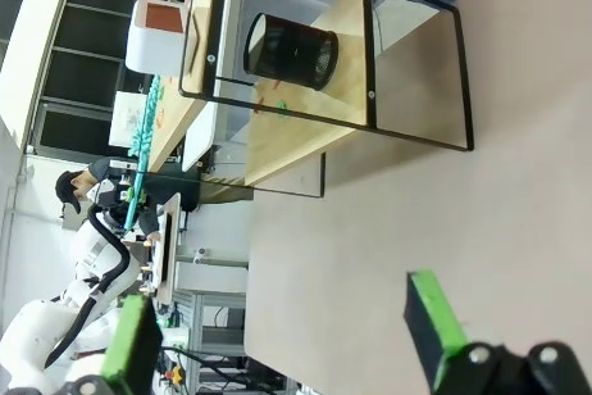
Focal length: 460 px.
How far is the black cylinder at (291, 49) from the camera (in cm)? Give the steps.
Physical size ~ 7.6 cm
Edge pixels: (284, 81), (298, 23)
Size in the image = sqrt((298 - 284)**2 + (81 - 23)**2) = 60 px
Distance from the camera = focal length * physical size / size in the image = 460 * 7.6 / 60 = 58.3 cm
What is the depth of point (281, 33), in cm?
55.9
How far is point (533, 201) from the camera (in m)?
0.428
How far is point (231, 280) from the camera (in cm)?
326.7
